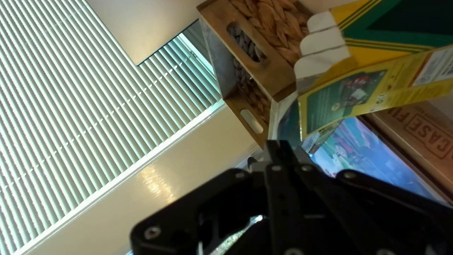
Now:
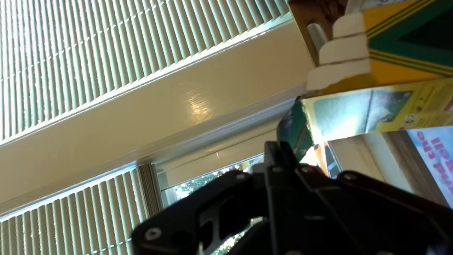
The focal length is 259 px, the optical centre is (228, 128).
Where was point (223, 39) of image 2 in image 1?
[178, 128]
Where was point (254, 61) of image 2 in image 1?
[209, 140]
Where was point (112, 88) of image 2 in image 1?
[92, 191]
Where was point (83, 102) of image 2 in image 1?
[67, 210]
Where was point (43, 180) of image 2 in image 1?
out of view
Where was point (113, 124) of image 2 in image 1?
[105, 222]
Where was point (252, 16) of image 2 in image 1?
[196, 105]
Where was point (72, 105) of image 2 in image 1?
[56, 216]
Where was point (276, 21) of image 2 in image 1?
[215, 106]
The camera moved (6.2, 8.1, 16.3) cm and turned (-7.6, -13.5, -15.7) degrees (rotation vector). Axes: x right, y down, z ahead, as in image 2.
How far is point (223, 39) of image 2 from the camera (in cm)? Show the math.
In image 1: (178, 128)
Lens distortion: small
With the camera's turn undone = (178, 128) rotated by (7.6, 13.5, 15.7) degrees = (245, 89)
Shift in y = 89 - 39 = 50 px
Pixels from centre = 89 - 128 = -39 px
Depth = (focal length · move down - pixels from centre · move ahead) / shift = (259 · 8.1 - (-39) · 16.3) / 50 = (2097.9 - (-635.7)) / 50 = 2733.6 / 50 = 54.7 cm
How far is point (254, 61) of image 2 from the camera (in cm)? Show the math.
In image 1: (209, 140)
Lens distortion: small
With the camera's turn undone = (209, 140) rotated by (7.6, 13.5, 15.7) degrees = (272, 109)
Shift in y = 109 - 61 = 48 px
Pixels from centre = 109 - 128 = -19 px
Depth = (focal length · move down - pixels from centre · move ahead) / shift = (259 · 8.1 - (-19) · 16.3) / 48 = (2097.9 - (-309.7)) / 48 = 2407.6 / 48 = 50.2 cm
